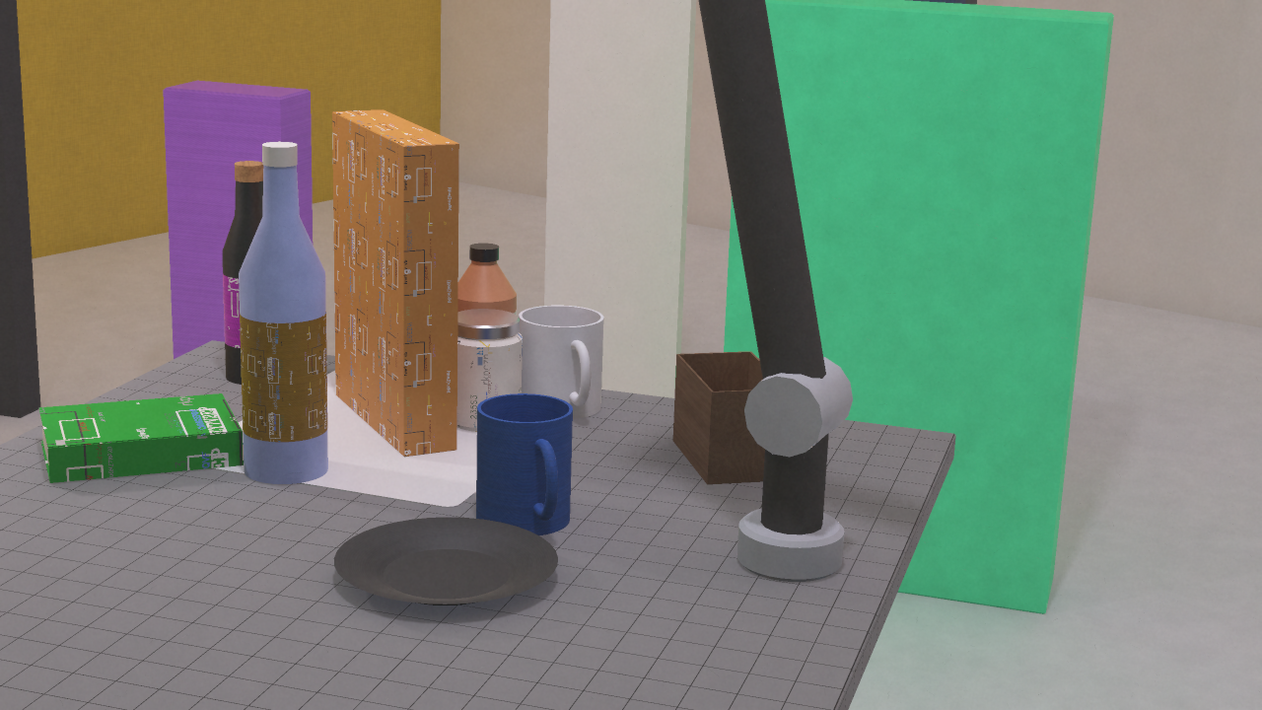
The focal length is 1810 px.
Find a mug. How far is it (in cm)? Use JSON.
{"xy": [525, 461], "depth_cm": 150.8}
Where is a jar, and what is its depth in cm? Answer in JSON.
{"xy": [486, 360], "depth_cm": 175.4}
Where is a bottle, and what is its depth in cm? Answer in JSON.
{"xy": [283, 336], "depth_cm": 158.5}
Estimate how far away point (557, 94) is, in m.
3.18
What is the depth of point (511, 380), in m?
1.77
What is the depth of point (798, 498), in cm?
144.9
